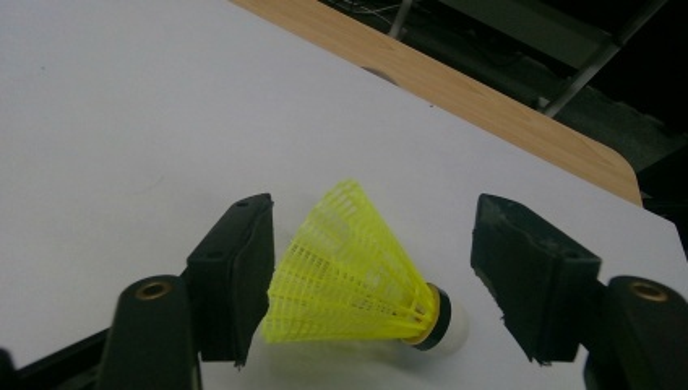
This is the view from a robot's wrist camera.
Of the yellow shuttlecock near x=357, y=281 and the spot at x=584, y=137, which one is farther from the camera?

the spot at x=584, y=137

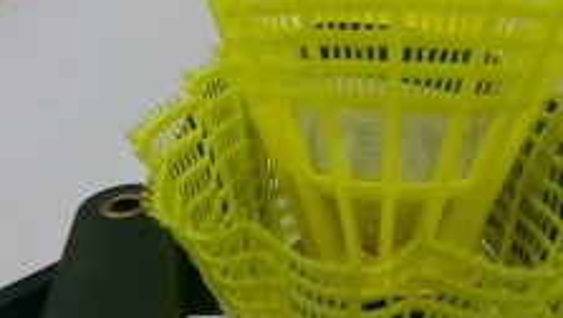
Of the spot at x=311, y=114 and the spot at x=223, y=200, which one is farther from the camera?

the spot at x=223, y=200

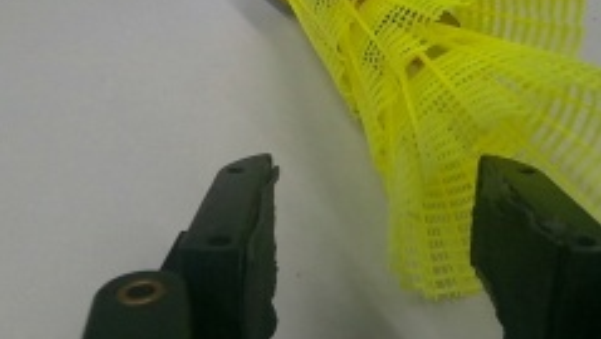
Of the spot at x=551, y=302 and the yellow shuttlecock near x=451, y=74, which one is farther from the camera?

the yellow shuttlecock near x=451, y=74

